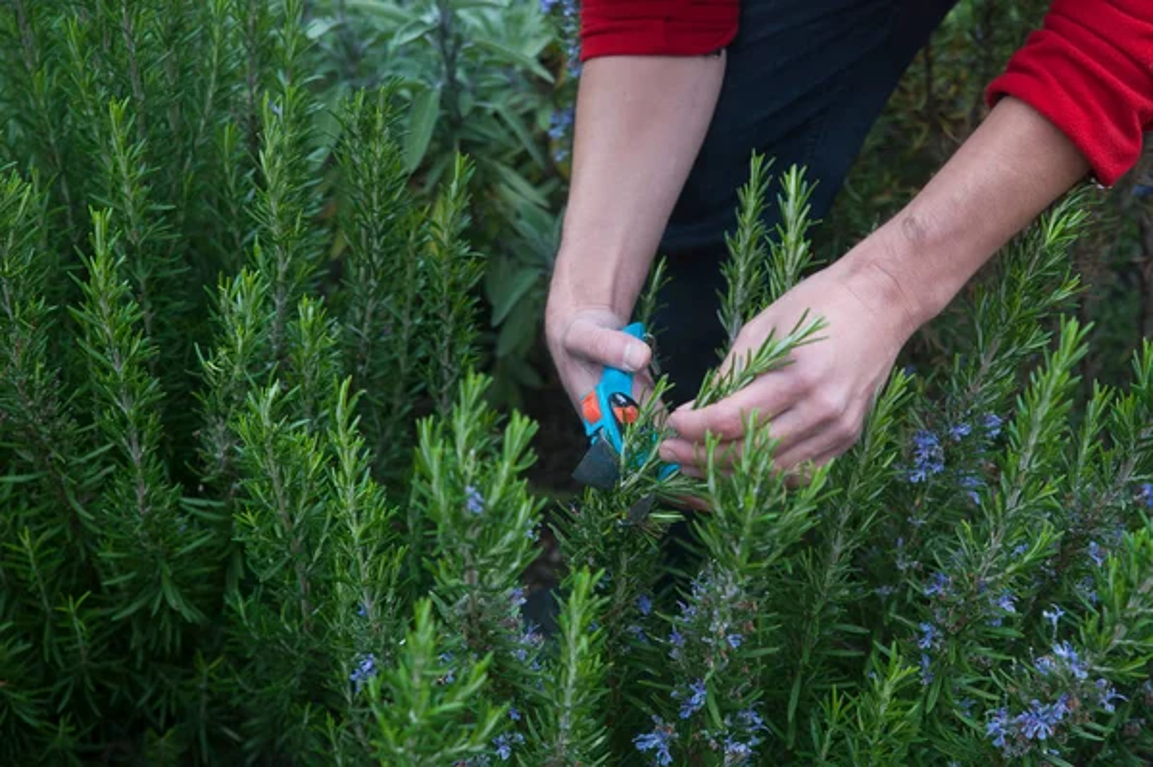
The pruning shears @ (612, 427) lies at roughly 116.5 cm from the camera.
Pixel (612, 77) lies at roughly 140.9 cm from the camera.
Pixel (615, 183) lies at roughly 138.7 cm from the camera.
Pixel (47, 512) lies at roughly 120.5 cm from the camera.
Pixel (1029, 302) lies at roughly 110.6 cm from the camera.
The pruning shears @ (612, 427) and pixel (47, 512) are 38.0 cm apart.
